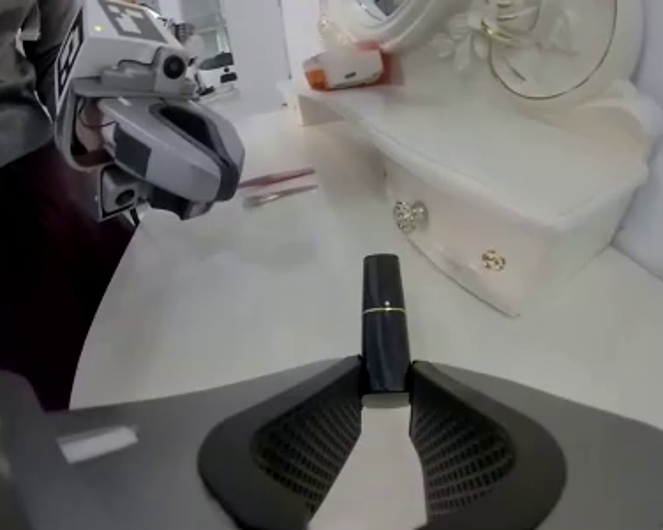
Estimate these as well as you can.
Comparing how far the spot at (163, 168) and the spot at (385, 73) are from the camera, the nearer is the spot at (163, 168).
Weighing the spot at (256, 228) against the spot at (626, 192) for camera distance, the nearer is the spot at (626, 192).
The camera sees the spot at (353, 347) at a depth of 158 millimetres.
The spot at (395, 462) appears at a camera distance of 109 millimetres.
The camera is separated from the spot at (277, 182) by 346 millimetres.
